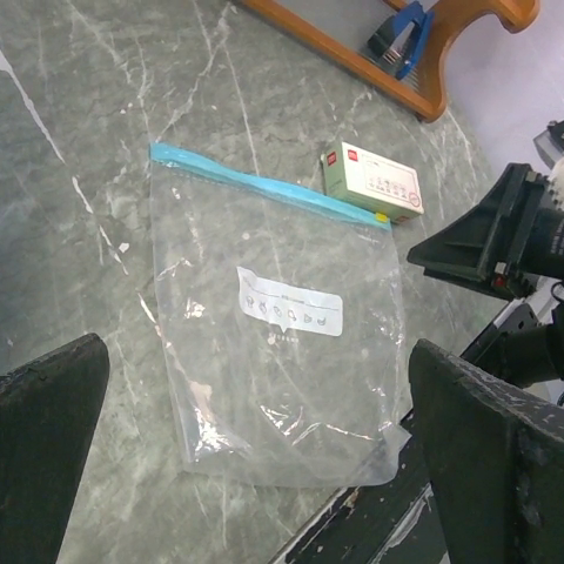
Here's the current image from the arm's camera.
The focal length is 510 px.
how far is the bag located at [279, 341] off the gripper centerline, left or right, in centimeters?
I'd say 0.7 cm right.
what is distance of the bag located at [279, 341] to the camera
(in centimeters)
Estimated at 43.4 cm.
